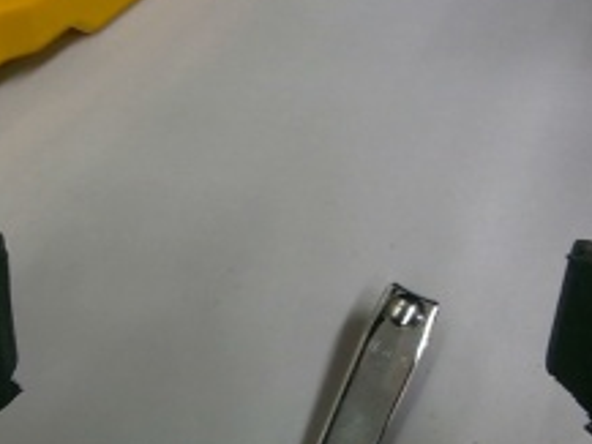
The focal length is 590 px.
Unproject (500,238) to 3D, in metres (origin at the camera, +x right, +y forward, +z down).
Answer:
(0.051, 0.158, 0.004)

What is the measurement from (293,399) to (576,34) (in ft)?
0.57

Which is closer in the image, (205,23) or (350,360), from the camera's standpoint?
(350,360)

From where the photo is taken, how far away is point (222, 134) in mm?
164

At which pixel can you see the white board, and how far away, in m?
(410,91), 0.189 m

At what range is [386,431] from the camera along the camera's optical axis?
0.396ft

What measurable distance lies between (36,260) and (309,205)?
6.9cm

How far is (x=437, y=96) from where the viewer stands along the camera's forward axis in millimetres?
189

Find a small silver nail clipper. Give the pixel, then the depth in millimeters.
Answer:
(358, 429), 112 millimeters

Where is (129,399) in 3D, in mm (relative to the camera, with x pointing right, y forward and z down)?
(-34, 115, 36)

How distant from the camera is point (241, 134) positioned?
0.17 m

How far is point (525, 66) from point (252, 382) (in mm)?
145

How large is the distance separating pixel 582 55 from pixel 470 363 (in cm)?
13.2

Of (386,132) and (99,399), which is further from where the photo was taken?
(386,132)

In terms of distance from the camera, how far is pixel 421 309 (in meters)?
0.12

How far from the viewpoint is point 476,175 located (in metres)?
0.17

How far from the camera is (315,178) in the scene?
16.0 cm

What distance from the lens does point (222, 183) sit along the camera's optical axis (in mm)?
153

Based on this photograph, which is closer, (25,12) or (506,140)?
(25,12)
